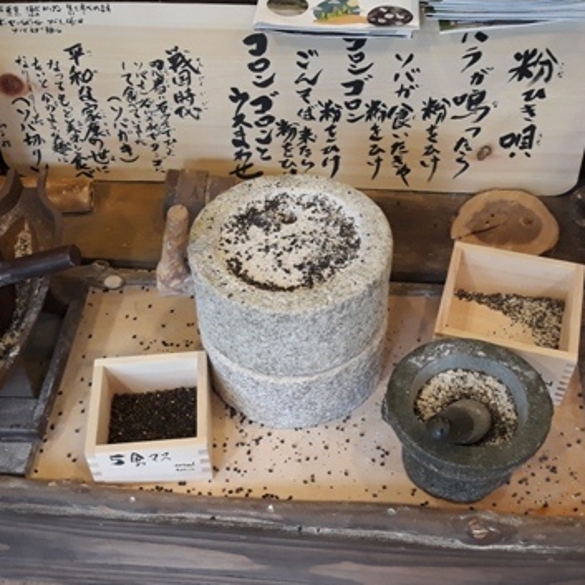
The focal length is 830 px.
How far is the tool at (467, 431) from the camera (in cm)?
98.6
